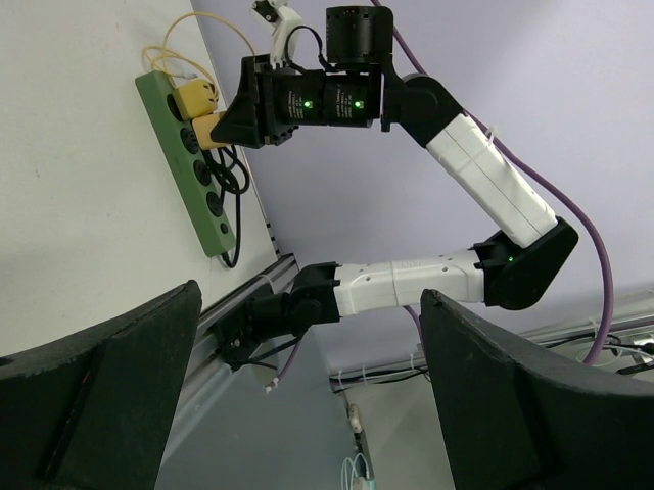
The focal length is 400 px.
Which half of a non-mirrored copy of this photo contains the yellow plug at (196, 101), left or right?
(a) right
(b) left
b
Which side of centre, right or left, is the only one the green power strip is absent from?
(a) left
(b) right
b
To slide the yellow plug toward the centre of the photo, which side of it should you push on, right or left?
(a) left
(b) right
a
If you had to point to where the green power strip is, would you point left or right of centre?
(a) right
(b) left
b
